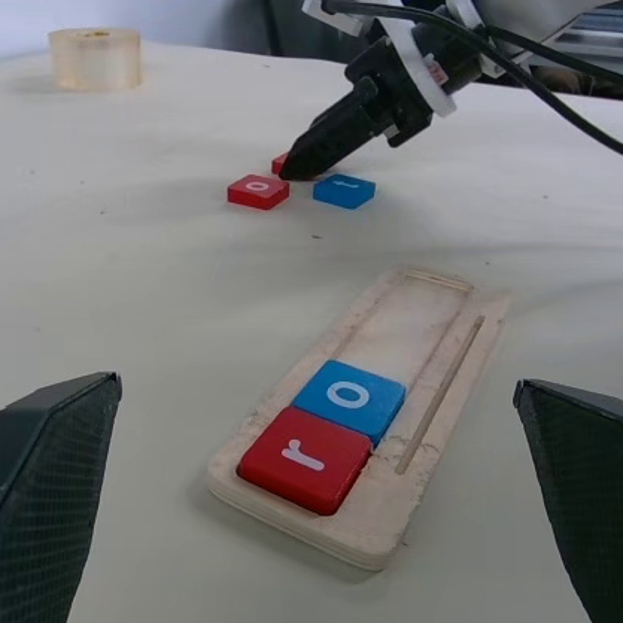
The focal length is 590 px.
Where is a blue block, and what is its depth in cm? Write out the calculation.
Position in the image: (353, 398)
Endpoints: (312, 378), (394, 417)
Apparent size = √((394 − 312)² + (417 − 378)²) = 91 px
Actual size ≈ 3.0 cm
Distance = focal length × actual size / apparent size = 590 × 3.0 / 91 = 19.5 cm
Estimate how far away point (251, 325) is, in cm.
24.4
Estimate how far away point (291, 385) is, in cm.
19.9
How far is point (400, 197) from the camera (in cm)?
35.8
